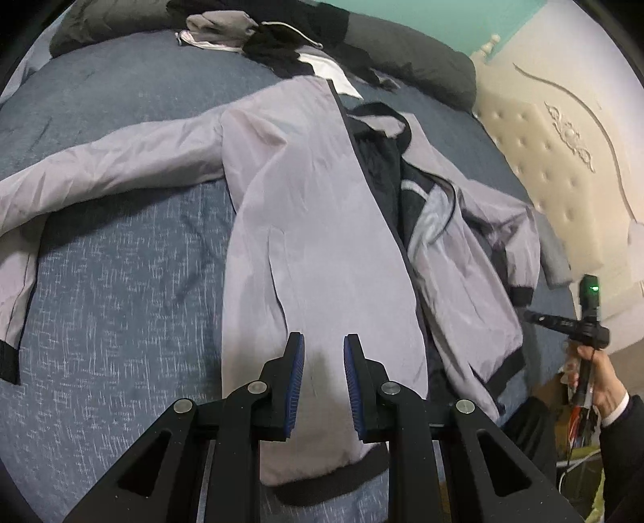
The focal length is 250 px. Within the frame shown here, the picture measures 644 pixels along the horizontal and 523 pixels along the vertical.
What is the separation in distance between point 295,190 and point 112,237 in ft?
0.645

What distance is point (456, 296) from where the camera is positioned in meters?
0.320

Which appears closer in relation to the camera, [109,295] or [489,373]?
[109,295]

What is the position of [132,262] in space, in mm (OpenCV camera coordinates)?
(-178, -12, 183)

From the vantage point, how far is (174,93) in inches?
10.87

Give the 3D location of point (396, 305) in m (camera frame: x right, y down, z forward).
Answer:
(0.076, 0.030, 0.242)

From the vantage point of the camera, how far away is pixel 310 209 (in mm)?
246

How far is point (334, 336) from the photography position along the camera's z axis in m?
0.203

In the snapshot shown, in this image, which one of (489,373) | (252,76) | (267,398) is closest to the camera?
(267,398)

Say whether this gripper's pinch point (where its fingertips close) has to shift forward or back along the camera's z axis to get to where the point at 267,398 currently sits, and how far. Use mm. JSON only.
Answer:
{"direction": "back", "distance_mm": 58}

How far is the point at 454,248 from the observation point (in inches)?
13.84

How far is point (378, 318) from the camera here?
8.99 inches

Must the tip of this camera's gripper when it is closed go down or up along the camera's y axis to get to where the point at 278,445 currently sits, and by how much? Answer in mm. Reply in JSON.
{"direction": "down", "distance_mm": 97}

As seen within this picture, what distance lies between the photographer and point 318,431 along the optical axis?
0.556ft

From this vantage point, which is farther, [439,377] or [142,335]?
[439,377]

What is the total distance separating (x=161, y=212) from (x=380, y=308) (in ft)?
0.792

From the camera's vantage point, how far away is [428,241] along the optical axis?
0.308m

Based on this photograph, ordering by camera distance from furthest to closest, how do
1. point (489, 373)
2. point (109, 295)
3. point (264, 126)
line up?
point (489, 373) > point (264, 126) > point (109, 295)

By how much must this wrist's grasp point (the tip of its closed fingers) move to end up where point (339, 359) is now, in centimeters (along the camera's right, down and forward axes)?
(1.5, 3.5, 6.5)

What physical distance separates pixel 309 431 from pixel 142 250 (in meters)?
0.220

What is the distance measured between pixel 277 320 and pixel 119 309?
0.145 m

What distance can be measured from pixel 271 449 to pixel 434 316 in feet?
0.780

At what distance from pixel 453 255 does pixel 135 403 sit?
0.441m

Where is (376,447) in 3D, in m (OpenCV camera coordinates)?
(0.054, 0.170, 0.196)

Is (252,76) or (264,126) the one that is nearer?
(264,126)

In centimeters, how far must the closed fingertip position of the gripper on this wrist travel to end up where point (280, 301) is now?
7.3

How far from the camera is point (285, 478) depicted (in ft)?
0.492
